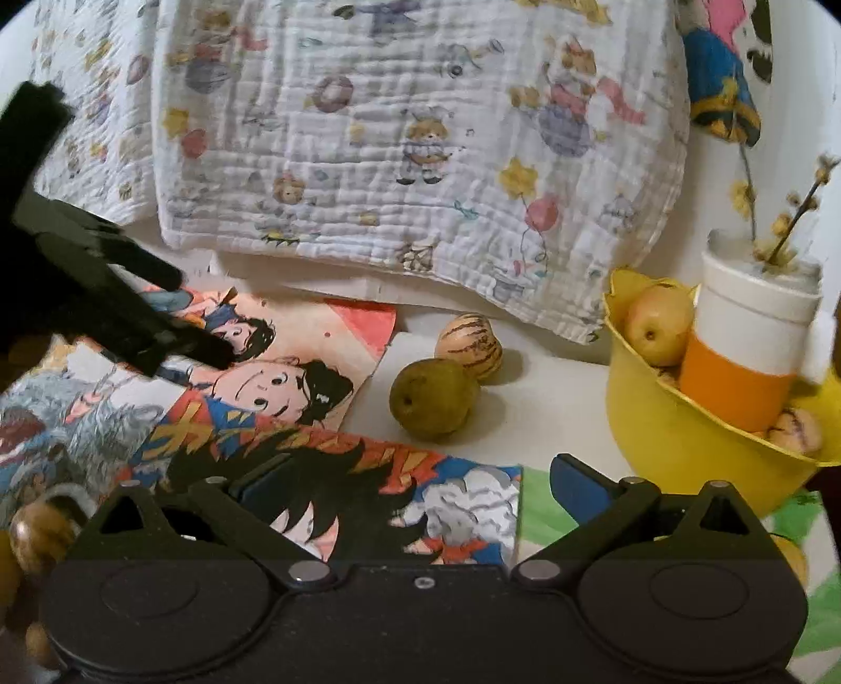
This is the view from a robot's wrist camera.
### narrower than 130 mm, the round yellow fruit near <433, 395>? True or false?
true

### how far away is the striped brown fruit near <468, 340> from the camera in this shot
[millimetres] A rough figure will do.
approximately 296 mm

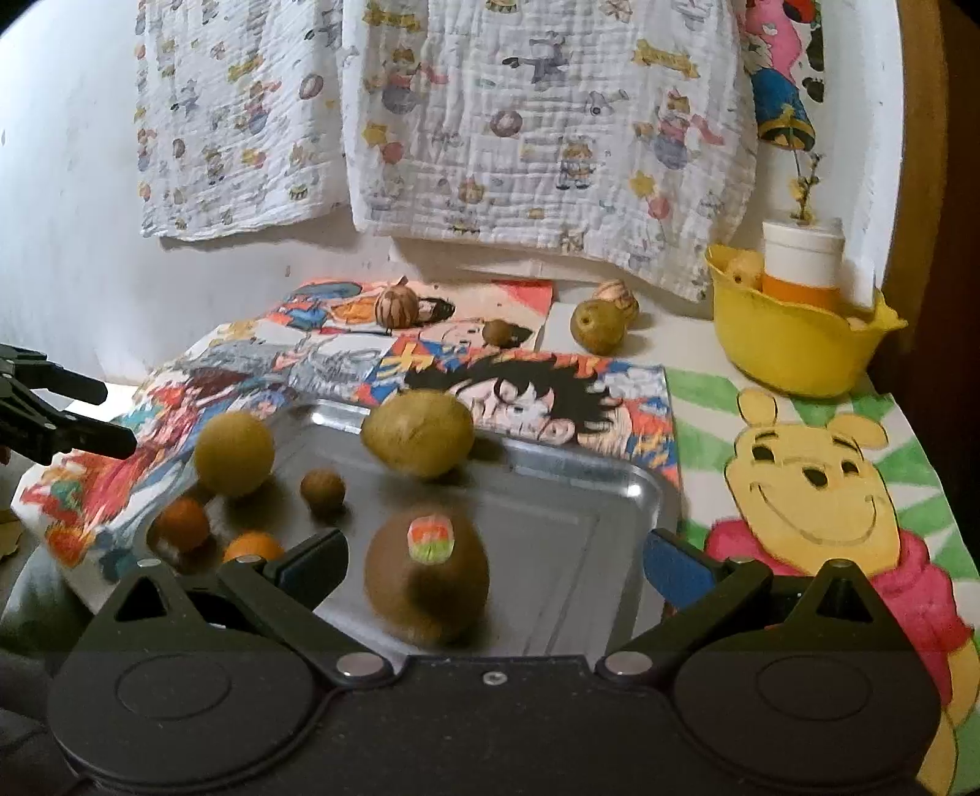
### narrower than 40 mm, the sticker near <430, 534>? True or false?
true

### how far away is the green fruit near <420, 432> from the camera in this shot
[millimetres] A rough figure will do.
approximately 264 mm

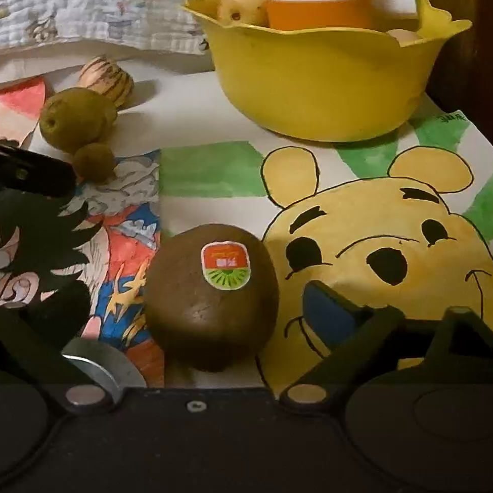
### narrower than 30 mm, the brown kiwi near <211, 304>? True or false?
false

### how far away is the sticker near <224, 260> from the camera in this shot
[millimetres] A rough figure will do.
approximately 138 mm

